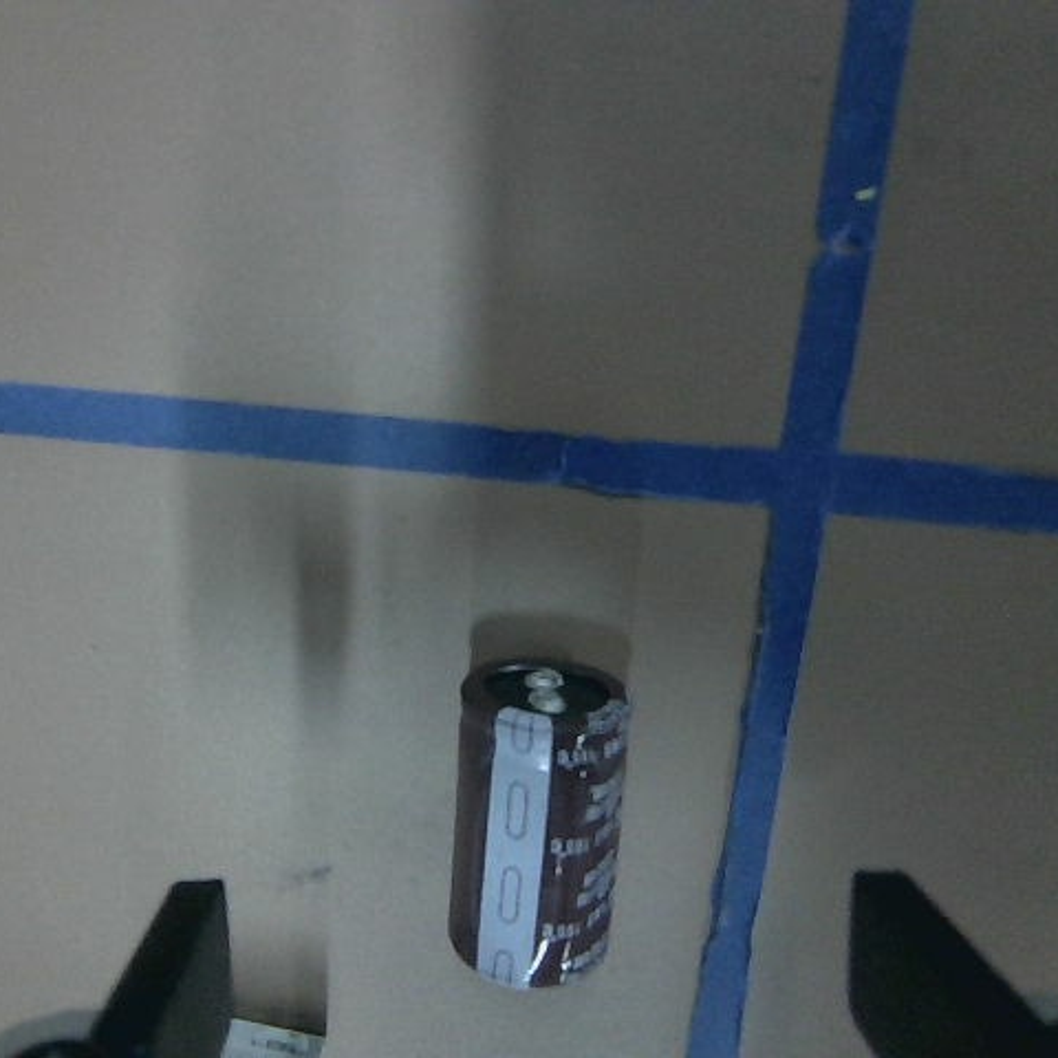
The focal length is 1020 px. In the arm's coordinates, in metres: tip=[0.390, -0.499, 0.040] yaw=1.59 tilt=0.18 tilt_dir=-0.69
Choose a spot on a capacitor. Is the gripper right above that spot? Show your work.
Capacitor: at (543, 821)
Where the gripper would land: (532, 862)
Offset right in the picture ≈ 0.001 m
Offset up in the picture ≈ 0.008 m
Picture right, in the arm's axes = (cos(yaw), sin(yaw)) = (cos(1.59), sin(1.59)) = (-0.019, 1.000)
Picture up, in the arm's axes = (-sin(yaw), cos(yaw)) = (-1.000, -0.019)
Move = offset right · picture right + offset up · picture up = 0.001 · (-0.019, 1.000) + 0.008 · (-1.000, -0.019) = (-0.008, 0.001) m
Target = tip + move = (0.390, -0.499) + (-0.008, 0.001) = (0.382, -0.498) m
Length of the move = √((-0.008)² + 0.001²) = 0.008 m
Lined up (within 0.02 m)? 0.008 < 0.02, so yes
